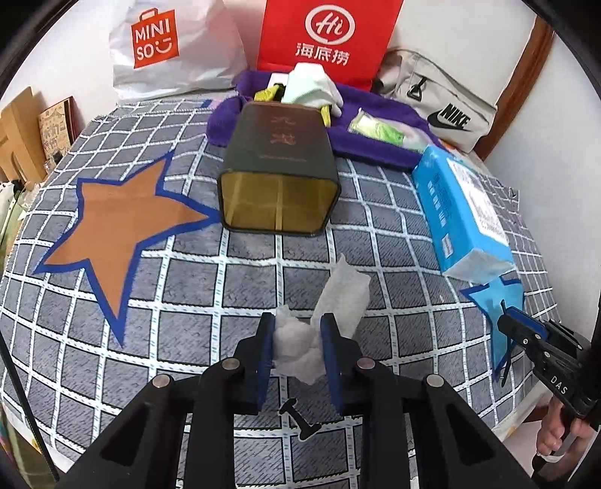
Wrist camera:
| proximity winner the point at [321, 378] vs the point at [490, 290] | The point at [321, 378] |
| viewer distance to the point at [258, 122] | 15.9 cm |
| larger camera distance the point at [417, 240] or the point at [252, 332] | The point at [417, 240] |
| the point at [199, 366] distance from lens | 12.5 cm |
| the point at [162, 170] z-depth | 19.2 cm |
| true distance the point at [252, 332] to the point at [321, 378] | 5.4 cm |
